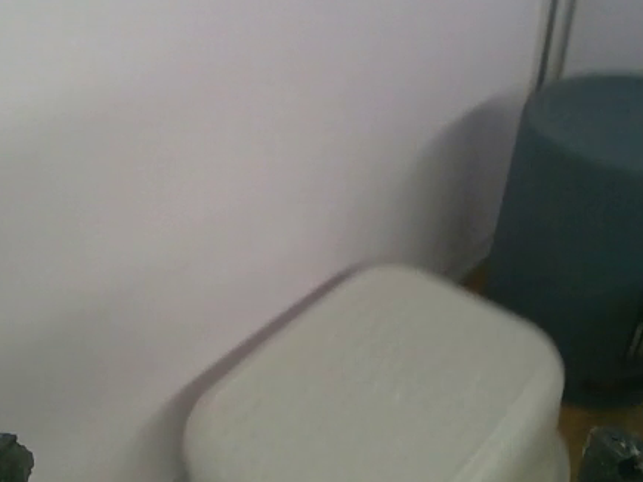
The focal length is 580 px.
Measured from the camera, pixel x=108, y=263 is 420 mm away.
The distance separating pixel x=231, y=111 and pixel x=580, y=5 is roughly 484 mm.
Pixel x=473, y=0 appears at a camera distance of 598 mm.
Looking at pixel x=490, y=52 and pixel x=154, y=148, the one further back is pixel x=490, y=52.
From the camera's viewpoint, the closer of pixel x=580, y=5 and pixel x=583, y=204 is pixel x=583, y=204.
The camera's distance to pixel x=231, y=111 comes out to 443 mm.
